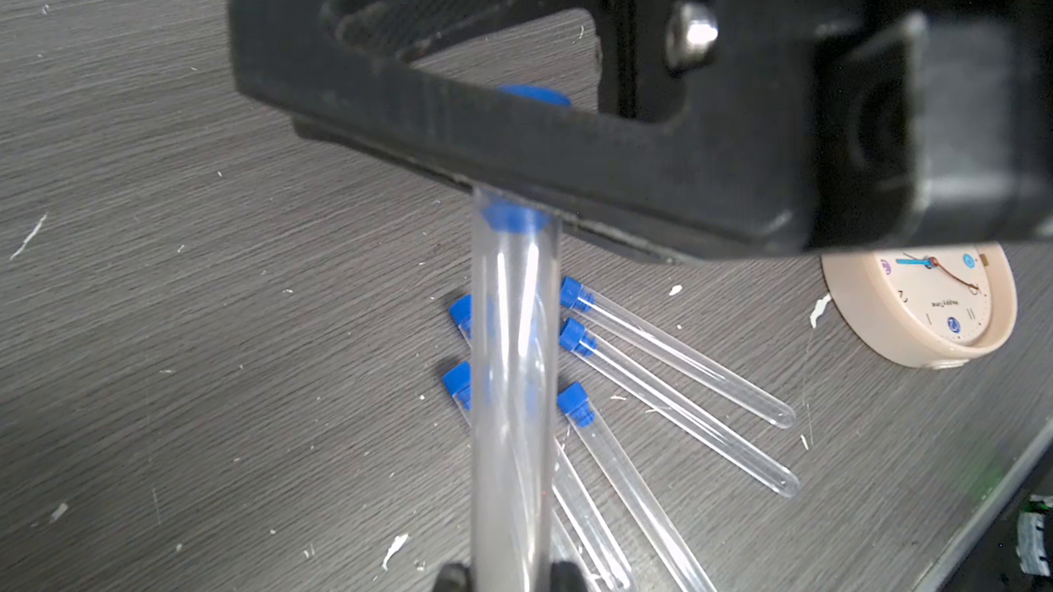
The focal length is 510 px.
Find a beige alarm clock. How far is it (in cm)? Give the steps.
Position in the image: (929, 302)
Edges: (840, 314), (1016, 302)
Size in the image = √((1016 - 840)² + (314 - 302)²) = 176 px
Actual size ≈ 12.0 cm
Distance = focal length × actual size / size in the image = 510 × 12.0 / 176 = 34.8 cm
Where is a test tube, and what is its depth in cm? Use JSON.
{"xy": [696, 587], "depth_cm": 25.9}
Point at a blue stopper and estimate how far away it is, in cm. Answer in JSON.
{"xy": [575, 404], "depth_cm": 26.1}
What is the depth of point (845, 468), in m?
0.307
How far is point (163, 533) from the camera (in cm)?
20.8
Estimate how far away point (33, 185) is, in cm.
23.8
